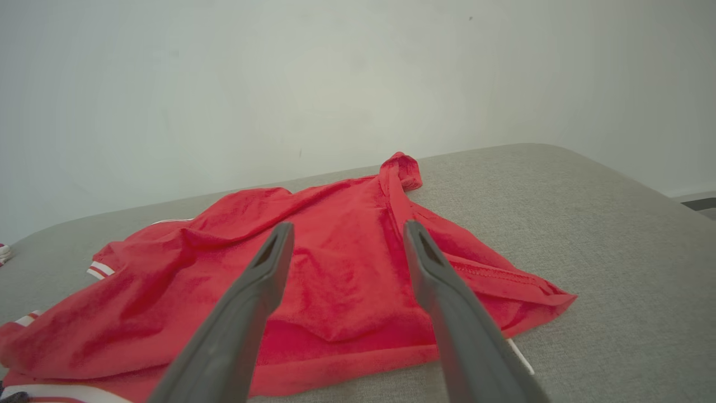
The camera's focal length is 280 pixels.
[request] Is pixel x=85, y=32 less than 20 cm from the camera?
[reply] no
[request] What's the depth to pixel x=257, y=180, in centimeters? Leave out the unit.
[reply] 66
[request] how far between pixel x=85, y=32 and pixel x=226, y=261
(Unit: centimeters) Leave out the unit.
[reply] 63
